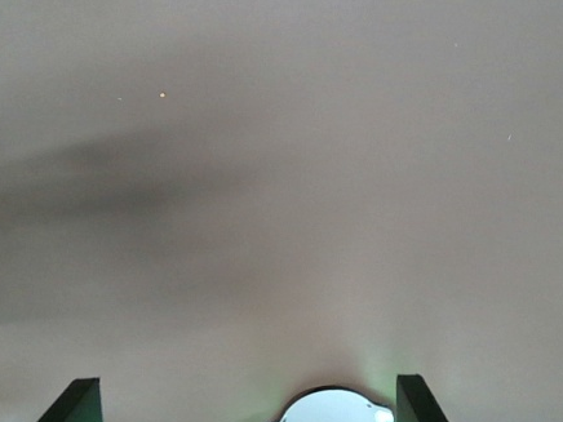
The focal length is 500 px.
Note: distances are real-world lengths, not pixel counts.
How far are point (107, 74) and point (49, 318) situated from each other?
0.331 meters

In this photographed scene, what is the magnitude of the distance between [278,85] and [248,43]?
0.175 ft

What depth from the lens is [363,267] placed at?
25.08 inches

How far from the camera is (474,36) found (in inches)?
20.39

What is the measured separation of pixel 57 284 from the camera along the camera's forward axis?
62.2 centimetres

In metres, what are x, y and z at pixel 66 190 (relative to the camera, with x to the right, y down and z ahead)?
(-0.245, -0.024, 0.568)

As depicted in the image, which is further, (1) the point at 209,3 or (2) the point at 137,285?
(2) the point at 137,285

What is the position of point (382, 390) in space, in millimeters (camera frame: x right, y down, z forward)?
(149, 263, 735)

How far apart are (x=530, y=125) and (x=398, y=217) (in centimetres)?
18.2

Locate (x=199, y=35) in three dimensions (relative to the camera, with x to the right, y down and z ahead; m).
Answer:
(-0.083, -0.178, 0.502)

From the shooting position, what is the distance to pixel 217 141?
21.75 inches

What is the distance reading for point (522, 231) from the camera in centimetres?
62.7

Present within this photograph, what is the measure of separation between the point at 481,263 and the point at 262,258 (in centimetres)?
28.2

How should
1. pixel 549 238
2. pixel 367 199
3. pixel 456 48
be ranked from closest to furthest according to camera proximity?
pixel 456 48 < pixel 367 199 < pixel 549 238

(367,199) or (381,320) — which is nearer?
(367,199)

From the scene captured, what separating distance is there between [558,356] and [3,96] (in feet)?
2.620

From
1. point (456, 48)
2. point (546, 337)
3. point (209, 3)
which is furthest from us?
point (546, 337)

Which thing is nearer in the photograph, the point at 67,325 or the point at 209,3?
the point at 209,3

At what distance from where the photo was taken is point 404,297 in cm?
66.1

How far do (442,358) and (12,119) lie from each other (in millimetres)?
628

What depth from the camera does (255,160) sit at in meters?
0.565

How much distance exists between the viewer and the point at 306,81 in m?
0.529

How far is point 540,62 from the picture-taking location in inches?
21.00
